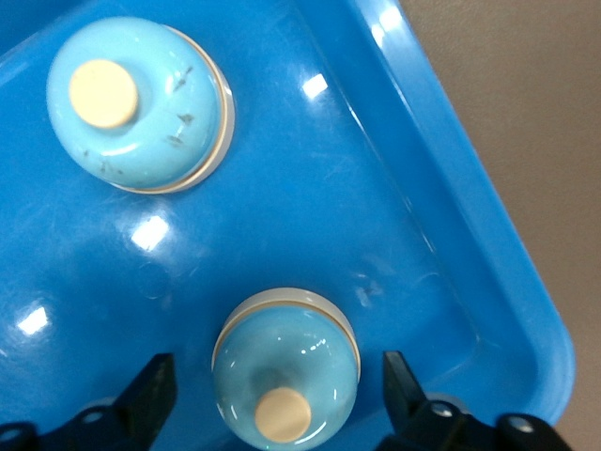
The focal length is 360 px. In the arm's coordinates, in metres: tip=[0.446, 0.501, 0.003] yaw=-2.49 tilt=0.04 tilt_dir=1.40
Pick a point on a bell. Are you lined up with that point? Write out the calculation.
Bell: at (285, 367)
Where the gripper would land: (278, 359)
Offset right in the picture: about 0.005 m
Offset up in the picture: about 0.014 m, ignoring height (the point only appears below the landing spot because of the viewpoint)
Picture right, in the arm's axes = (cos(yaw), sin(yaw)) = (cos(-2.49), sin(-2.49)) = (-0.795, -0.606)
Picture up, in the arm's axes = (-sin(yaw), cos(yaw)) = (0.606, -0.795)
Move = offset right * picture right + offset up * picture up = 0.005 * (-0.795, -0.606) + 0.014 * (0.606, -0.795) = (0.005, -0.014) m
Target = tip + move = (0.446, 0.501) + (0.005, -0.014) = (0.451, 0.487) m
Distance to move = sqrt(0.005^2 + (-0.014)^2) = 0.015 m
Lined up (within 0.02 m)? 0.015 < 0.02, so yes
